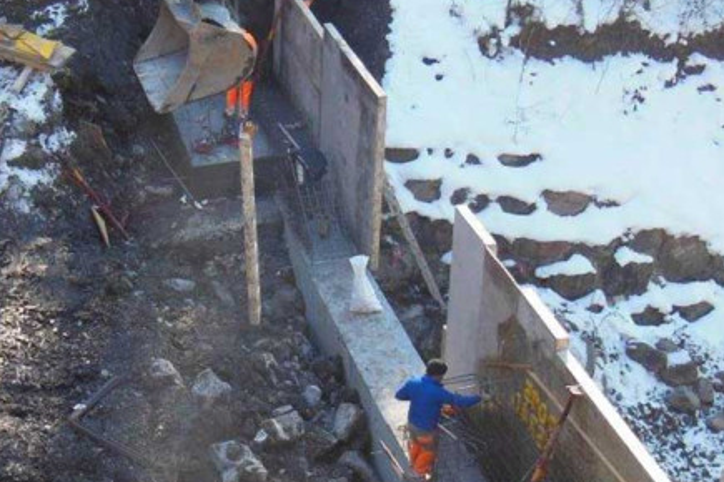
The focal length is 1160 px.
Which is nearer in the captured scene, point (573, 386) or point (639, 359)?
point (573, 386)

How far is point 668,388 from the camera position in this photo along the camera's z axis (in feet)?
38.3

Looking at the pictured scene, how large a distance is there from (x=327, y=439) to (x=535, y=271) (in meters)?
4.14

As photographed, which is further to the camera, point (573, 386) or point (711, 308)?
point (711, 308)

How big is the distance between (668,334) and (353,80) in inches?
165

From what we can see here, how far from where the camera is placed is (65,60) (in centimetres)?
1201

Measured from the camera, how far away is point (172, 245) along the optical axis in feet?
36.2

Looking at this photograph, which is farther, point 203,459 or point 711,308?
point 711,308

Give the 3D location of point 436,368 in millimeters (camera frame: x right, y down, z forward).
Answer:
(510, 892, 8202)

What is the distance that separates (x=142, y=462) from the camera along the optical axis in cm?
827

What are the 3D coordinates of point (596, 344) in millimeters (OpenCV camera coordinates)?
(2292, 1045, 11894)

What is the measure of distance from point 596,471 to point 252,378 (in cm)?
303

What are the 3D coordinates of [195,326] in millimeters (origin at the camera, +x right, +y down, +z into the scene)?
(-1438, 740, 9940)

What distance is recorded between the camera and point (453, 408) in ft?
27.2

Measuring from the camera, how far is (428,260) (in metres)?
12.2

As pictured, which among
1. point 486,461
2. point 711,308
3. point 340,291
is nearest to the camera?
point 486,461

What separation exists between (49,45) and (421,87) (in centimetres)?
421

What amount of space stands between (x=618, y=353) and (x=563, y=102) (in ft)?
10.8

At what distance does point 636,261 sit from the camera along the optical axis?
498 inches

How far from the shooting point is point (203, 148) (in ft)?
38.4

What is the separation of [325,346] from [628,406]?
3.12m

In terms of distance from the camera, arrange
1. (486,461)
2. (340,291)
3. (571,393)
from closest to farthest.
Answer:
(571,393)
(486,461)
(340,291)

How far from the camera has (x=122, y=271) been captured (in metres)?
10.5
